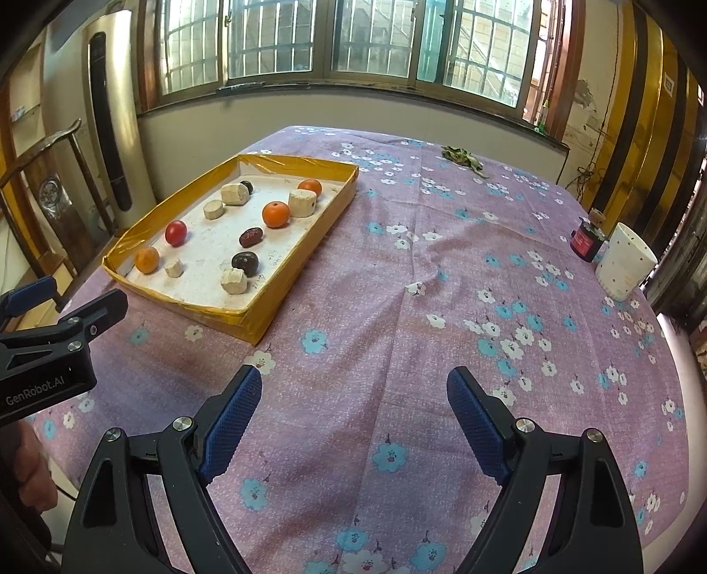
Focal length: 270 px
range to the red tomato at (175,233) ... 27.9 centimeters.
range delta the dark round fruit at (246,263) minus the surface at (283,269) ... 3.4 centimeters.
measured depth of the red date at (250,236) ... 29.1 centimeters.
distance from camera to the surface at (465,314) ... 25.0 centimeters.
the surface at (555,343) depth value ... 23.1 centimeters.
real distance the shallow yellow-rimmed tray at (264,318) to the dark round fruit at (246,263) ... 7.3 centimeters.
